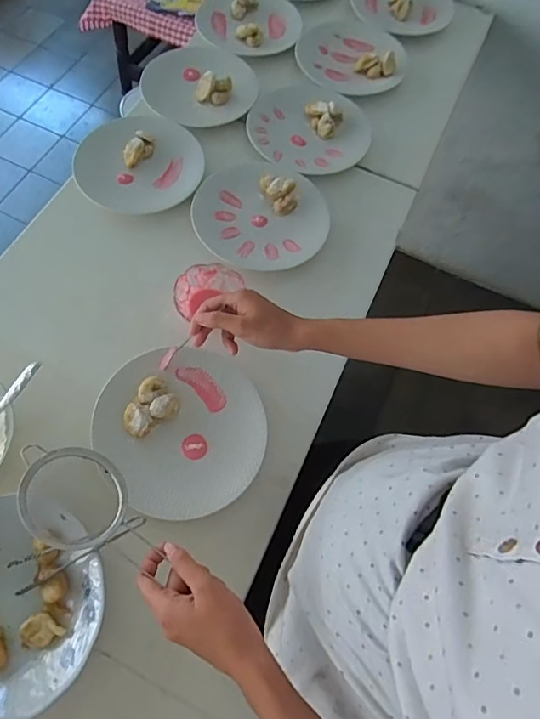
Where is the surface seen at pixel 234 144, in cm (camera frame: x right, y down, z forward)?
(-6.2, -35.4, 77.4)

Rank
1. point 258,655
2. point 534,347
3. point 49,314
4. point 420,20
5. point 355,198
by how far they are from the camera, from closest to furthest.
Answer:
1. point 258,655
2. point 534,347
3. point 49,314
4. point 355,198
5. point 420,20

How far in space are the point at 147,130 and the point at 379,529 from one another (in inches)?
26.29

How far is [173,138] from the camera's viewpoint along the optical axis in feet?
2.494

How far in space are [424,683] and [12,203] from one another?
68.27 inches

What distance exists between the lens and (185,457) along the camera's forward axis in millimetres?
577

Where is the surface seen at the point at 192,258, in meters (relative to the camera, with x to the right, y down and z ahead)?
(-0.114, -0.146, 0.679)

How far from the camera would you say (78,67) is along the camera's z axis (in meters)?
1.861

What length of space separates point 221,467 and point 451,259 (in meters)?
1.289

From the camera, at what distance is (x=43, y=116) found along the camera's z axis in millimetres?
1706

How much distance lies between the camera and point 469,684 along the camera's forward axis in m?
0.245

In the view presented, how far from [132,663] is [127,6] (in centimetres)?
171.4

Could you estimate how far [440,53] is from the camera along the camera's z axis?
0.983 m

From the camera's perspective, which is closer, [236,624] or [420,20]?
[236,624]

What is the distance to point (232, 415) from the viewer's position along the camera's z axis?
60.5cm

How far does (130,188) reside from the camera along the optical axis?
72.4 cm

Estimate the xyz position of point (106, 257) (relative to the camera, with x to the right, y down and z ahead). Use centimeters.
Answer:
(-23.3, -14.6, 65.4)

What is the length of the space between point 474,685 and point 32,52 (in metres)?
2.425

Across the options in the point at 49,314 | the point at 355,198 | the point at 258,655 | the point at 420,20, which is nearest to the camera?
the point at 258,655

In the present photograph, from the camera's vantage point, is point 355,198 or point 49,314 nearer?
point 49,314

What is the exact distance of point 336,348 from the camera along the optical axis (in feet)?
1.669

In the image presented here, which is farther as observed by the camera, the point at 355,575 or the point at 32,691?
the point at 32,691

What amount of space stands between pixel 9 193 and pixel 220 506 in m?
1.500
